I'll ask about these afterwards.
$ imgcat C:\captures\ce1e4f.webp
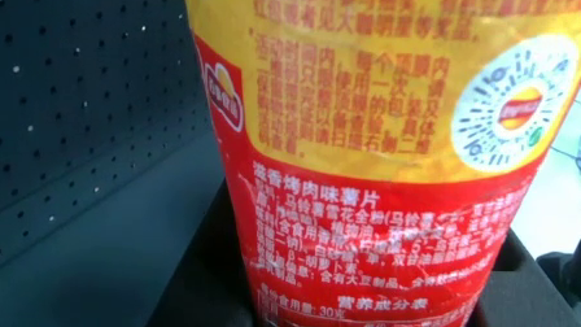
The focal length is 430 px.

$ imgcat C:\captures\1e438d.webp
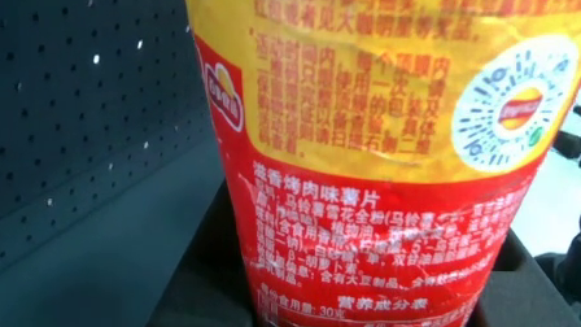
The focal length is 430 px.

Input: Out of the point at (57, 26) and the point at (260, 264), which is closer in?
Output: The point at (260, 264).
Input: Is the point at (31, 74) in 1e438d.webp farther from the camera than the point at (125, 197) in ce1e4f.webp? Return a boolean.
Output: False
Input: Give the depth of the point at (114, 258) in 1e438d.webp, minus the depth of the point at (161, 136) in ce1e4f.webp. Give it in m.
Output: -0.07 m.
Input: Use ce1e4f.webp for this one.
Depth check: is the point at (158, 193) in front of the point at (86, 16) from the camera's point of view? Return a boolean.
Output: False
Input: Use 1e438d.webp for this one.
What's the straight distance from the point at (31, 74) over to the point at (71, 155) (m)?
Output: Around 0.09 m.
